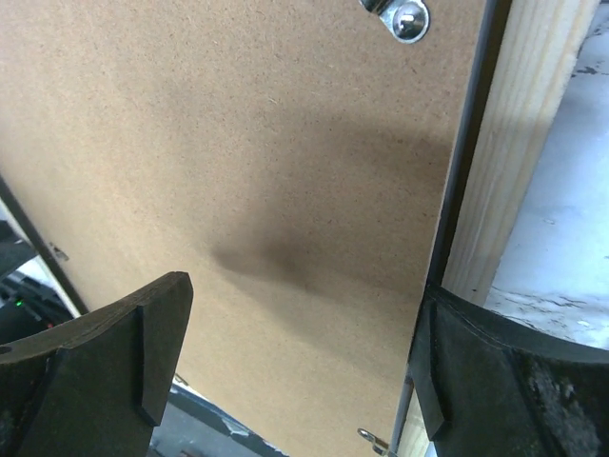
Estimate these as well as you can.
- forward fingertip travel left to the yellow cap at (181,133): not visible
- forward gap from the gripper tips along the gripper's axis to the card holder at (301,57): not in frame
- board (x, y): (238,143)
